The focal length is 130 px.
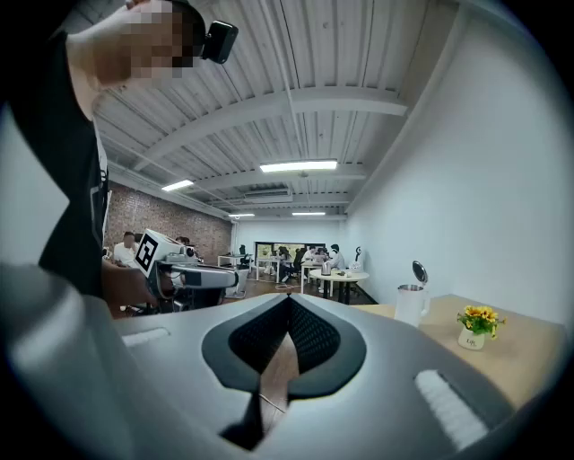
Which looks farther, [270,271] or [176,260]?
[270,271]

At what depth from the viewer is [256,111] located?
3.889 feet

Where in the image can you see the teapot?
(411, 305)

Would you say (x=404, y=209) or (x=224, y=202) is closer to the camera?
(x=404, y=209)

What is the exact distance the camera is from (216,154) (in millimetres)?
2307

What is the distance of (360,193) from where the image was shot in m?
2.923

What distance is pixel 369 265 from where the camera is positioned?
267.6cm

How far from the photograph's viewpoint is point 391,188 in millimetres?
1733

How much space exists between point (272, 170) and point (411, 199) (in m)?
1.911

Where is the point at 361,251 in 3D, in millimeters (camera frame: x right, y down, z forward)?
(1855, 586, 3144)

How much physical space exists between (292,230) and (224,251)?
124.93 inches

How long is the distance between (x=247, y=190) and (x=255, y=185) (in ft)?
1.574

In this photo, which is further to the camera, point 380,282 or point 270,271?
point 270,271

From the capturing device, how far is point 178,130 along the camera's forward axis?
146.4 centimetres

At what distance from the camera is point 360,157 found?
220.8 centimetres

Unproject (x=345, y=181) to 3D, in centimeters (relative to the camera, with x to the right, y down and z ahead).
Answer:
(147.6, -117.9, 323.0)

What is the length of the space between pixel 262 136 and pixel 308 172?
3.665ft

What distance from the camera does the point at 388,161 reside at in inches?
66.00
